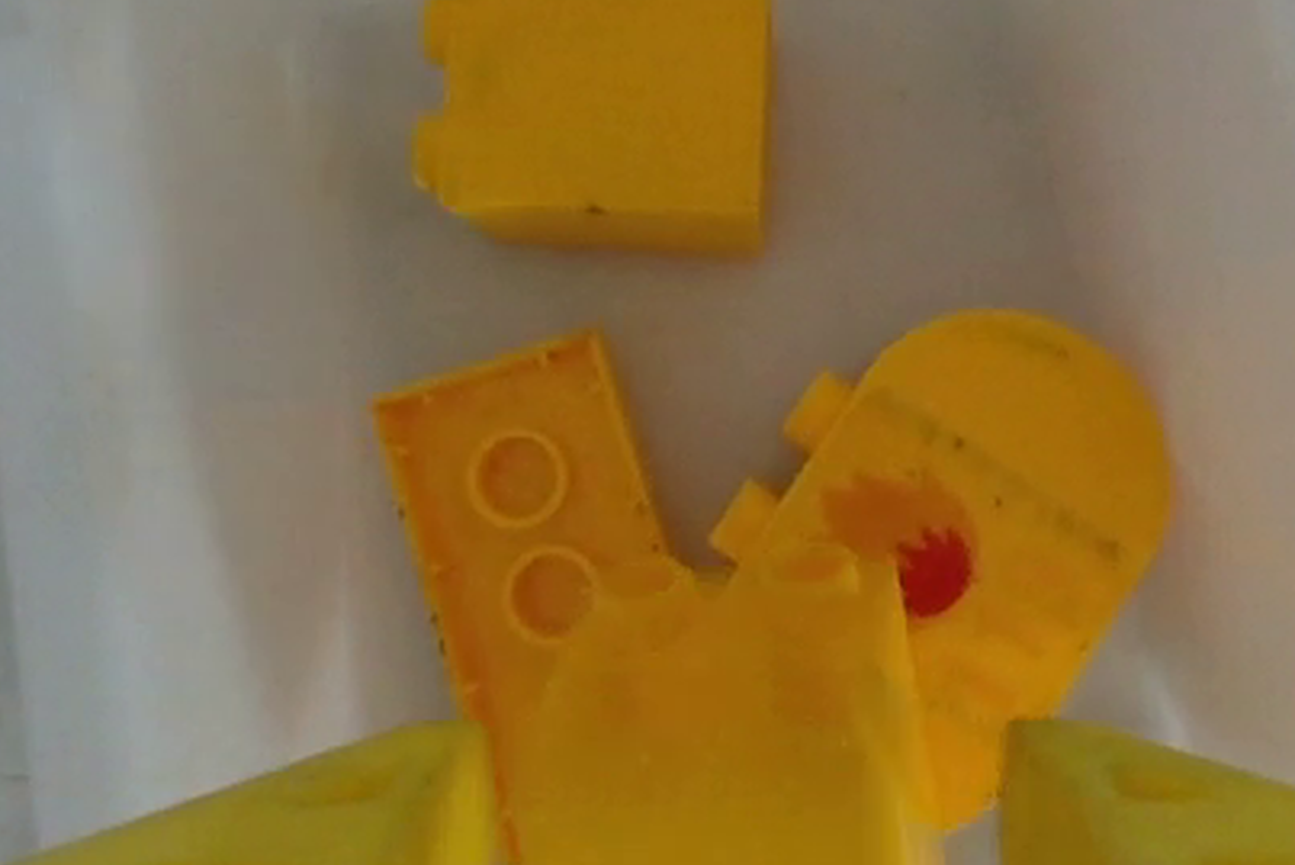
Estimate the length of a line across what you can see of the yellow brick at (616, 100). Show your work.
Physical size ≈ 3.8 cm
Endpoints: (448, 92), (766, 108)
Size in the image = sqrt((766 - 448)^2 + (108 - 92)^2) = 318 px
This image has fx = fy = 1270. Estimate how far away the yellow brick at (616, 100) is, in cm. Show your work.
Depth = focal length * physical size / size in the image = 1270 * 3.8 / 318 = 15.2 cm
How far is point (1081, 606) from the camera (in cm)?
14.1
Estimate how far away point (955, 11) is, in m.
0.18
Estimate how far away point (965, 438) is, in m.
0.14
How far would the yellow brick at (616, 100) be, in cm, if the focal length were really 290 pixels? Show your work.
Depth = focal length * physical size / size in the image = 290 * 3.8 / 318 = 3.5 cm
